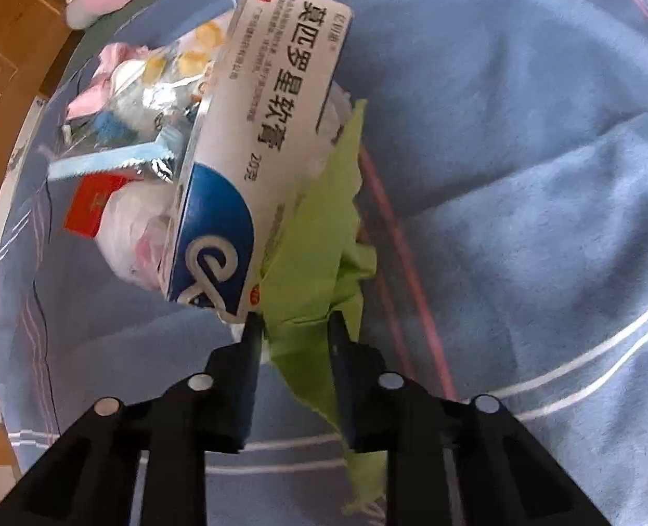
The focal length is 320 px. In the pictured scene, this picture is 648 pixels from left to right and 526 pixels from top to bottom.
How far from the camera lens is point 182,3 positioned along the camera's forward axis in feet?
0.915

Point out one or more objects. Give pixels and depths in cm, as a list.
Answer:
- green paper scrap (320, 262): 11.0 cm
- white-and-blue box (250, 163): 10.3 cm

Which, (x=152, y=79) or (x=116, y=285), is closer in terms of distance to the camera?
(x=152, y=79)

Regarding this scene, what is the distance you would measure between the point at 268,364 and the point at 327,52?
13.7 cm

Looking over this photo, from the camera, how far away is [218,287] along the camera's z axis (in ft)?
0.363

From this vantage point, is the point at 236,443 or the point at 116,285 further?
the point at 116,285

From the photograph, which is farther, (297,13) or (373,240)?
(373,240)

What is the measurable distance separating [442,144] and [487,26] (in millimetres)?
101

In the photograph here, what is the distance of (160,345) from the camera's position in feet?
0.559

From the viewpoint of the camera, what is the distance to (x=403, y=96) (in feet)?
0.496

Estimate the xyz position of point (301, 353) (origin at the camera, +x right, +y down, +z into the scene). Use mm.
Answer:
(-8, 35, 121)

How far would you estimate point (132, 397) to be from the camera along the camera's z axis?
0.170 m

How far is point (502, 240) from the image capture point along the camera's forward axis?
0.122 m

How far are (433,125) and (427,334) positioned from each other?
100 millimetres

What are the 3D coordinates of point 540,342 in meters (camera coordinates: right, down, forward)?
(0.090, 0.034, 0.107)

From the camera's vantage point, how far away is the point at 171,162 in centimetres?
12.2

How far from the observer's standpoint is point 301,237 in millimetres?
106

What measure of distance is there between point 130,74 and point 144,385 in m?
0.189
